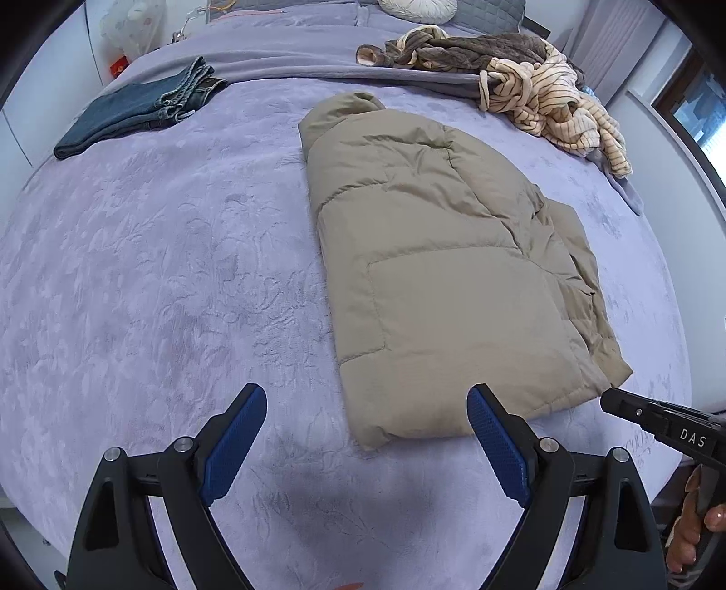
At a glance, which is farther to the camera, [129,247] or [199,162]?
[199,162]

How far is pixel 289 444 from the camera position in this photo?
213mm

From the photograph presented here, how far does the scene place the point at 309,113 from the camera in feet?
0.874

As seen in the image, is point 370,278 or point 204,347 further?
point 204,347

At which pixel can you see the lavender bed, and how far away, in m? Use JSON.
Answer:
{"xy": [159, 272], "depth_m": 0.239}

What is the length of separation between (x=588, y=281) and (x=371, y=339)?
9.47 inches

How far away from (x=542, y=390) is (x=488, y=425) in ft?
0.343

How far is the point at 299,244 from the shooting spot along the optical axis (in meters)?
0.280

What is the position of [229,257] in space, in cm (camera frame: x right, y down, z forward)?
(-13.7, -5.3, 25.9)

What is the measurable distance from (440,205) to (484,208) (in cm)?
4.2

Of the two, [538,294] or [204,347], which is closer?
[538,294]

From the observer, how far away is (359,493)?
205 mm

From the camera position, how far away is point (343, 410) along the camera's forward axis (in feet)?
0.762

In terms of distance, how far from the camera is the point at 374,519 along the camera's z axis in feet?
0.642

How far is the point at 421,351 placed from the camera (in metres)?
0.166

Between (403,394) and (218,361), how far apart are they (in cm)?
16.9

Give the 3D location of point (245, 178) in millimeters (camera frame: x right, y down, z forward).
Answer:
(-147, -162, 298)

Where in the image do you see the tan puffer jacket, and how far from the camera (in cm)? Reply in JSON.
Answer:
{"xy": [436, 290], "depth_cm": 17.7}

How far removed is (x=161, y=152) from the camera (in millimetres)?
288
